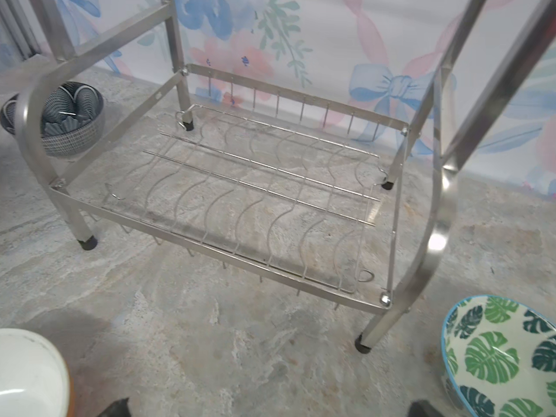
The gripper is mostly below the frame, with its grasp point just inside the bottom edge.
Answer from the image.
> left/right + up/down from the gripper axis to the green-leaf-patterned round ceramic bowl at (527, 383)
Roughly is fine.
23 cm to the right and 13 cm down.
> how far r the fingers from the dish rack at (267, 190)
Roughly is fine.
32 cm.
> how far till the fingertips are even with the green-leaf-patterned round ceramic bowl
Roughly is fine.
12 cm.
